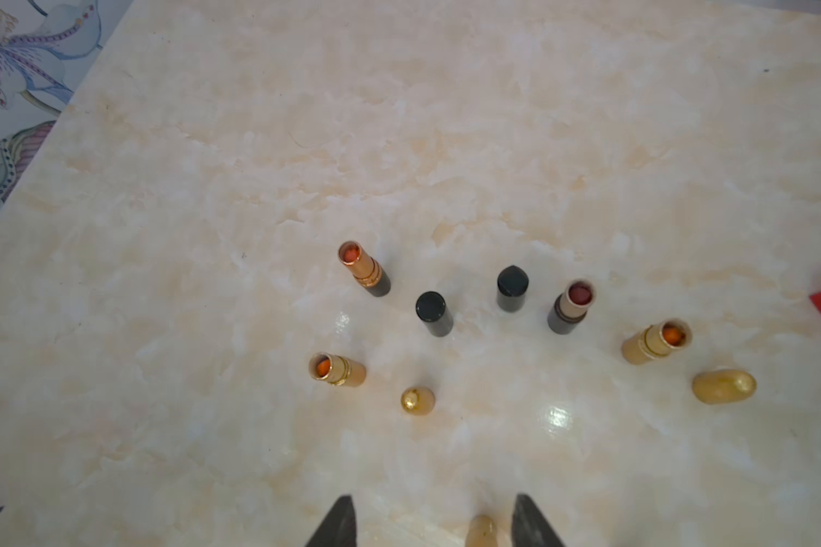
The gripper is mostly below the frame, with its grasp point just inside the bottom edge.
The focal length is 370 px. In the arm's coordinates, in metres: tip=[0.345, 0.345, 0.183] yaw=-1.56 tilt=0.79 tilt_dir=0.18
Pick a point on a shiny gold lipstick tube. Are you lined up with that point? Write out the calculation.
Shiny gold lipstick tube: pixel (663, 338)
Spot straight below the gripper: (475, 470)
Gap right in the picture ≈ 0.114 m
Gap up in the picture ≈ 0.071 m
Picture right, in the arm's axes = (cos(yaw), sin(yaw)) = (cos(-1.56), sin(-1.56)) = (0.011, -1.000)
Picture up, in the arm's axes = (-sin(yaw), cos(yaw)) = (1.000, 0.011)
Move = gap right × picture right + gap up × picture up = 0.114 × (0.011, -1.000) + 0.071 × (1.000, 0.011) = (0.072, -0.113) m
Target = tip + move = (0.345, 0.345) + (0.072, -0.113) = (0.417, 0.232) m
Length of the move = √(0.072² + (-0.113)²) = 0.134 m
Lined up (within 0.02 m)? 0.134 ≥ 0.02, so no
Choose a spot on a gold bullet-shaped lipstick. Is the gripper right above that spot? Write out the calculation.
Gold bullet-shaped lipstick: pixel (366, 268)
Spot straight below the gripper: (475, 470)
Gap right in the picture ≈ -0.069 m
Gap up in the picture ≈ 0.124 m
Picture right, in the arm's axes = (cos(yaw), sin(yaw)) = (cos(-1.56), sin(-1.56)) = (0.011, -1.000)
Picture up, in the arm's axes = (-sin(yaw), cos(yaw)) = (1.000, 0.011)
Move = gap right × picture right + gap up × picture up = -0.069 × (0.011, -1.000) + 0.124 × (1.000, 0.011) = (0.123, 0.070) m
Target = tip + move = (0.345, 0.345) + (0.123, 0.070) = (0.468, 0.415) m
Length of the move = √(0.123² + 0.070²) = 0.142 m
Lined up (within 0.02 m)? 0.142 ≥ 0.02, so no
